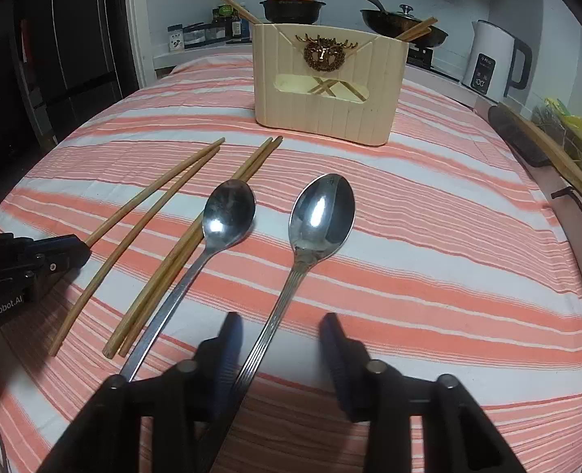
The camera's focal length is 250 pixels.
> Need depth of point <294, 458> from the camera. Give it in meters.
0.077m
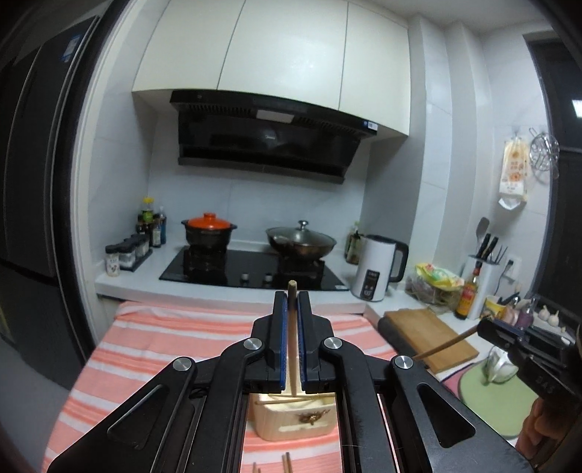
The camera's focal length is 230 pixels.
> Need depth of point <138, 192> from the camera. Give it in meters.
0.937m
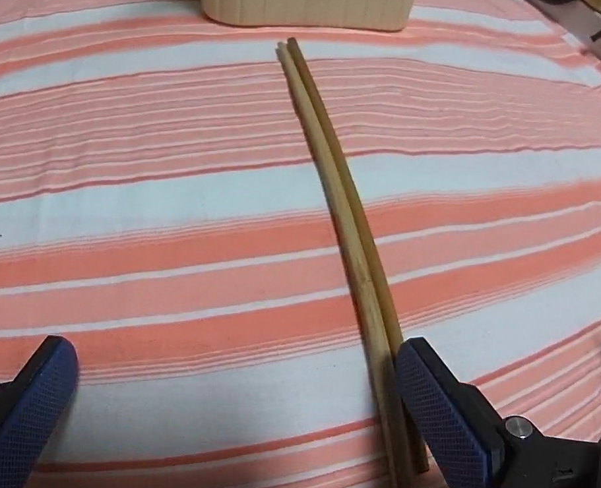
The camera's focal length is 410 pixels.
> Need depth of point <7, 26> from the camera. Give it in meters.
0.215m
